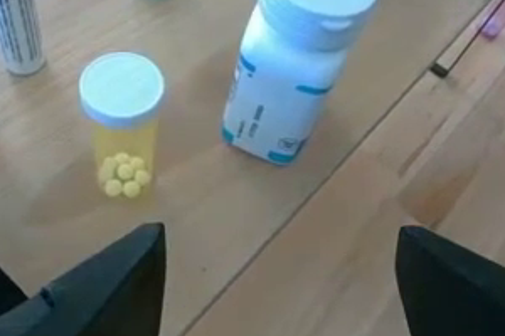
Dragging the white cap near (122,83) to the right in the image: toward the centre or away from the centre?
toward the centre

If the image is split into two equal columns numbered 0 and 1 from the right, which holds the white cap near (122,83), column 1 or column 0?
column 1

